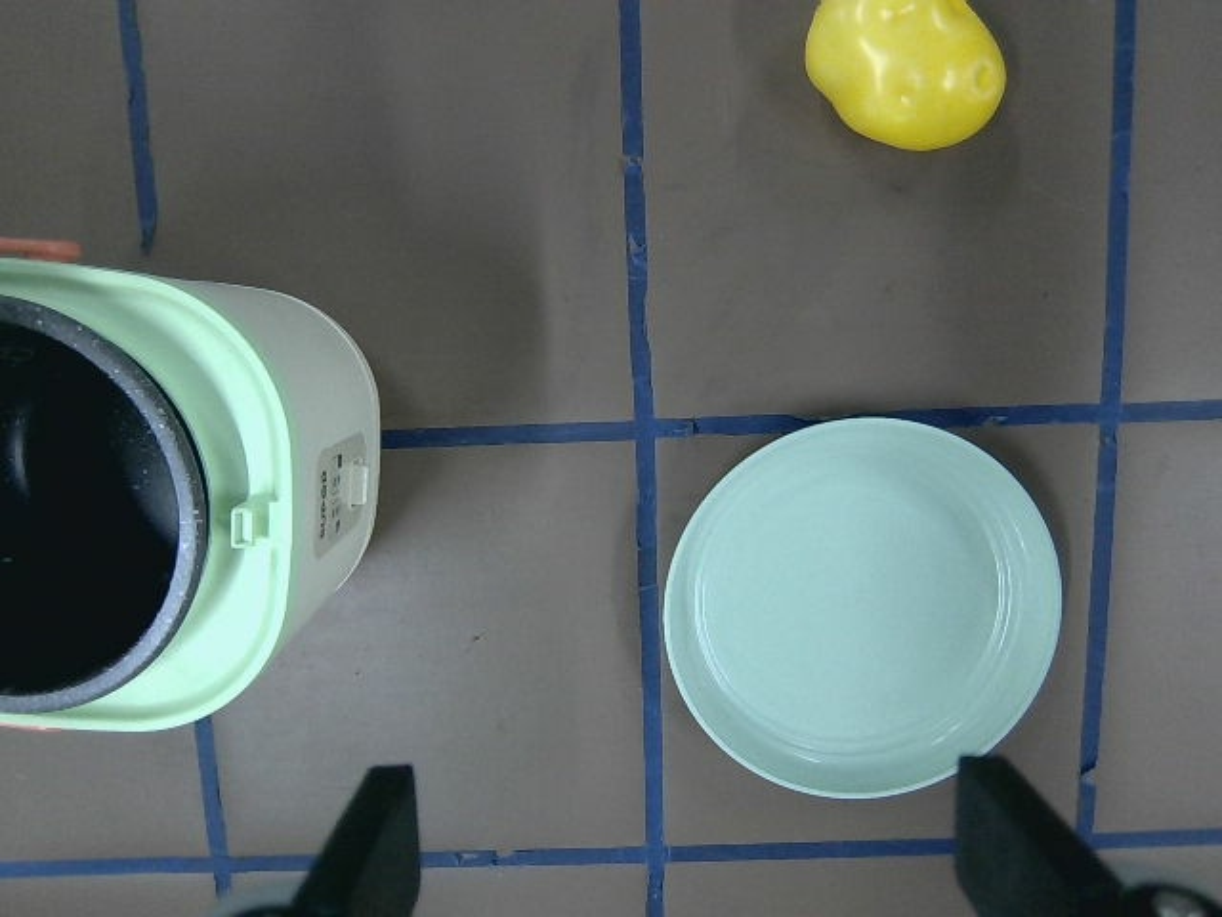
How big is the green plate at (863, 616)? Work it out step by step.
Real size: about 20.2 cm
Edge pixels: (665, 608), (1060, 608)
Size in the image = 1060 - 665 = 395 px
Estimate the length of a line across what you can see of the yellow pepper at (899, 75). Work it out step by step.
Real size: about 8.5 cm
Edge pixels: (808, 75), (1005, 75)
Size in the image = 1005 - 808 = 197 px
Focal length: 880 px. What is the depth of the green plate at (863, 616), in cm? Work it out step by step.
Depth = focal length * real size / size in the image = 880 * 20.2 / 395 = 45.0 cm
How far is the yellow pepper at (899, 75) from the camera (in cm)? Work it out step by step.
Depth = focal length * real size / size in the image = 880 * 8.5 / 197 = 38.0 cm
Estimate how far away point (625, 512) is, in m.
0.464
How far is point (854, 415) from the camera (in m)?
0.454
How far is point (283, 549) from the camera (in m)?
0.301
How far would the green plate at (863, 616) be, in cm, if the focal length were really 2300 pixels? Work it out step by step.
Depth = focal length * real size / size in the image = 2300 * 20.2 / 395 = 117.6 cm
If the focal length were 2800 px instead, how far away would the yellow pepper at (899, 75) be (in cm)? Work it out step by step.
Depth = focal length * real size / size in the image = 2800 * 8.5 / 197 = 120.8 cm
